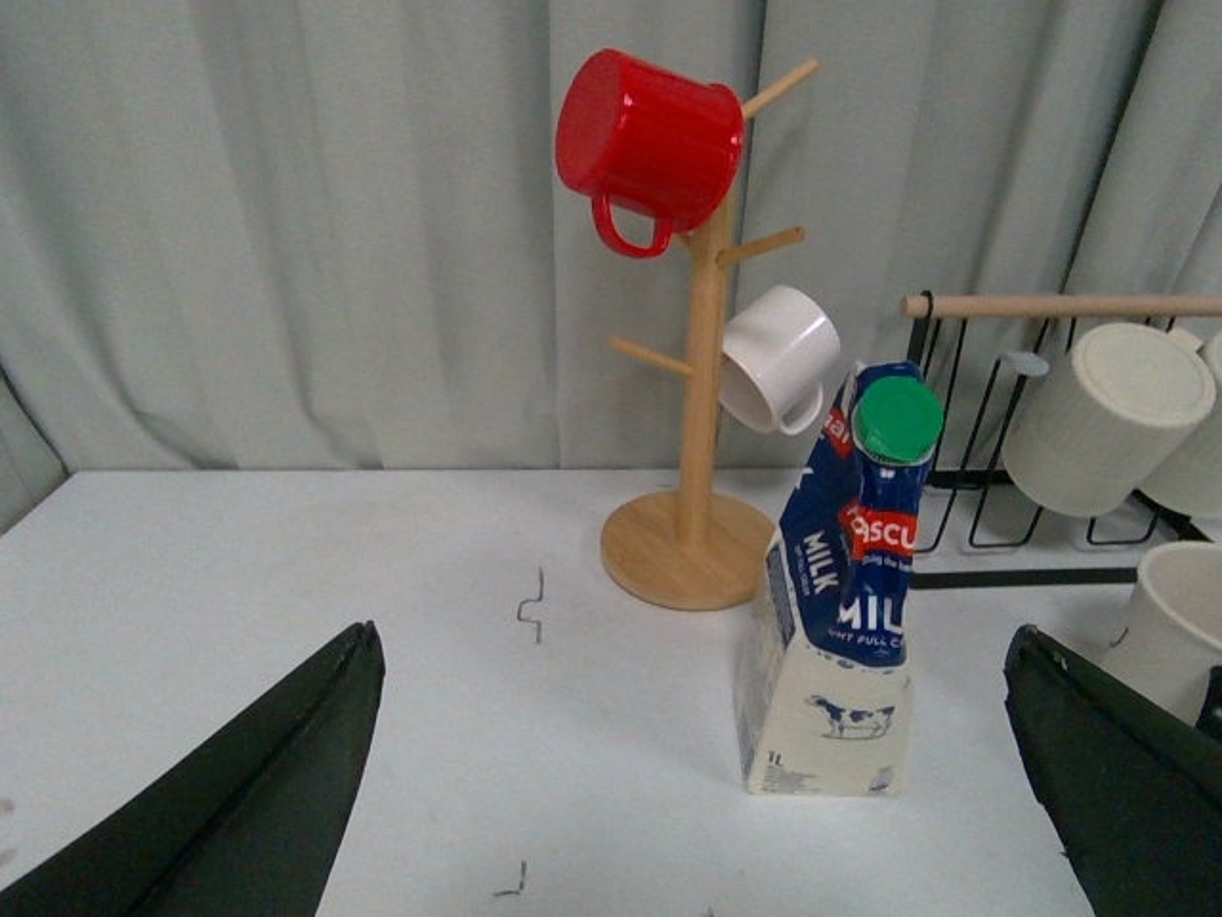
Query: Is a left pan the correct fix for the green cap @ column 898, row 419 being off-centre?
Result: no
Query: Which would leave less of the scene visible when the robot holds it up to its camera, the cup or the green cap @ column 898, row 419?
Result: the cup
Query: If the camera fired its flash, would the green cap @ column 898, row 419 catch more of that light than the wooden mug tree?
Result: yes
Query: Which way should a wrist camera swing, right or left, to re-center its view from the green cap @ column 898, row 419 to the wooden mug tree?
Result: left
Query: Suppose the image is rotated 180 degrees. Which of the wooden mug tree or the cup would end up nearer the bottom edge?
Result: the cup
Query: If a waterline drawn on the image rose steadily from its bottom edge, which of the wooden mug tree or the cup would it reach first?
Result: the wooden mug tree
